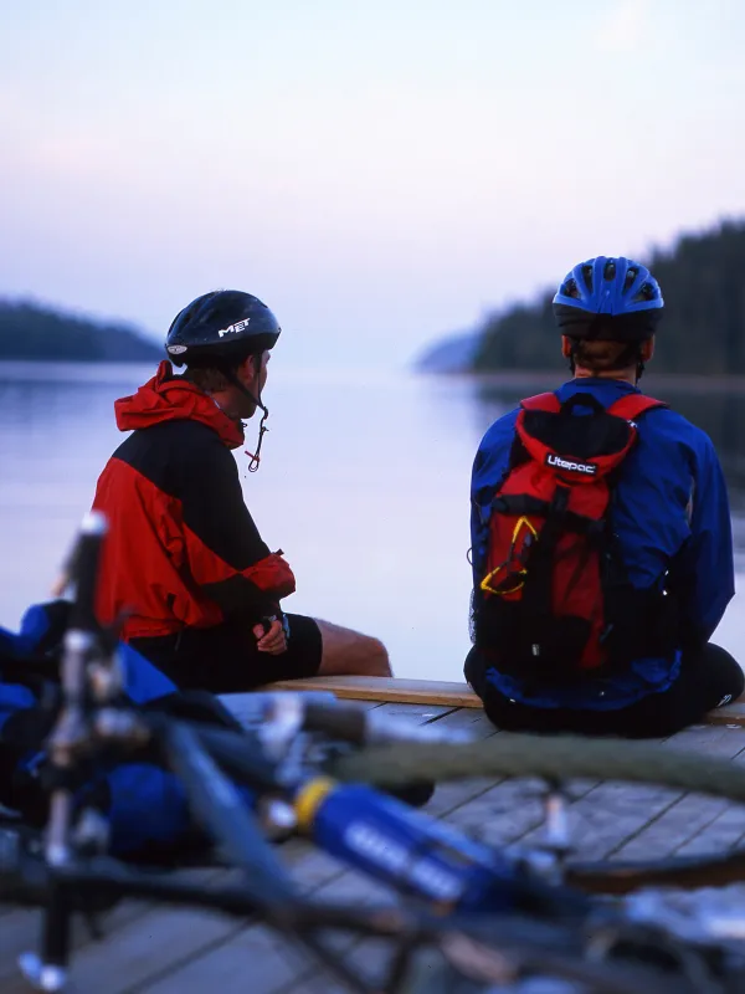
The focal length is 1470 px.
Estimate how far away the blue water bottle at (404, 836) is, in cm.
183.1
